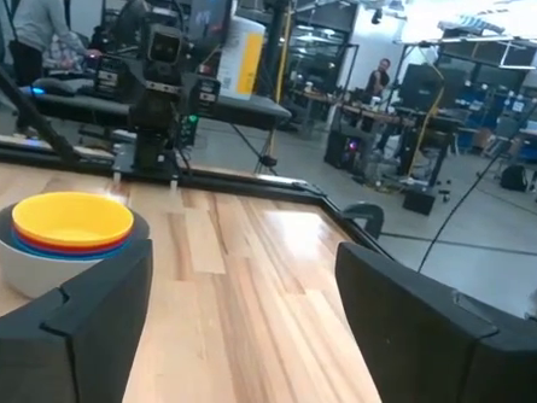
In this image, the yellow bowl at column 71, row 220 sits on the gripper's left.
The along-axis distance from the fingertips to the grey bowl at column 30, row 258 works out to 198 mm.
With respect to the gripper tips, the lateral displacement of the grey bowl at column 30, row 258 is 170 mm to the left.
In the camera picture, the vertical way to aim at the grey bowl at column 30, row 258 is down.
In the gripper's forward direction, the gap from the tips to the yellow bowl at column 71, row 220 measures 294 mm.
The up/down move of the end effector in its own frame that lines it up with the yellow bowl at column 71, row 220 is 128 mm down.
